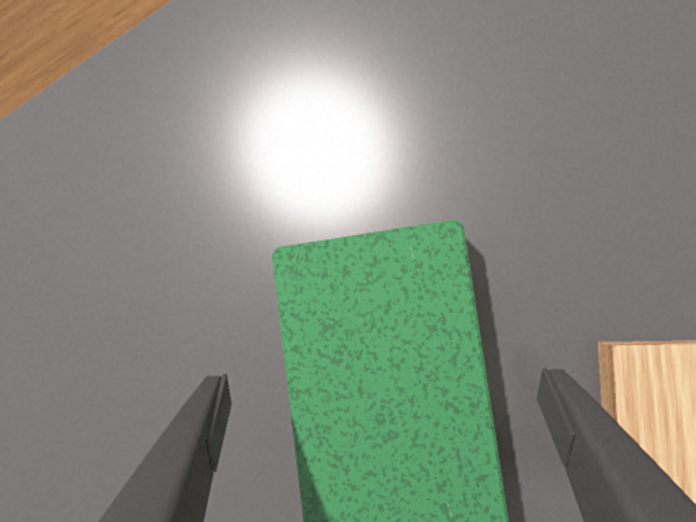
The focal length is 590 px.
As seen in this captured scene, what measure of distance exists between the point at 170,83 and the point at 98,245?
75 millimetres

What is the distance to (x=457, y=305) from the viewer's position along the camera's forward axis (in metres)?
0.19

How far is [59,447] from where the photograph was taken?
0.24 meters

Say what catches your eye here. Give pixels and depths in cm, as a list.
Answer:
- block [654,401]: 18.7 cm
- sponge [388,378]: 19.5 cm

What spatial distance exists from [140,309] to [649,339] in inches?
7.71

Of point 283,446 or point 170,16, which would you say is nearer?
point 283,446

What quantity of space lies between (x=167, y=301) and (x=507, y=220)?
0.14 m

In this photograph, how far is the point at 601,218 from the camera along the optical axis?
21.3 cm

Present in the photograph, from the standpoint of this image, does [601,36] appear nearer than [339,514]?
No

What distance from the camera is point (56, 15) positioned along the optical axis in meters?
1.25

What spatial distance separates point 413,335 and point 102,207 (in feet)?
0.48

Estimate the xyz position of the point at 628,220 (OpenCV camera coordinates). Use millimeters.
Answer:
(101, -14, 212)

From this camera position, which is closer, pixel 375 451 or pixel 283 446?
pixel 375 451

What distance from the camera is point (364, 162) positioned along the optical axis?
0.756 ft

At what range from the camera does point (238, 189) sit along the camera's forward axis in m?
0.24

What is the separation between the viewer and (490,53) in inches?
8.86

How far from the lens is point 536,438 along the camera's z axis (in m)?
0.21

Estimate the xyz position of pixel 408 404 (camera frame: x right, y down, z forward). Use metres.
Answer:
(0.020, 0.047, 0.194)
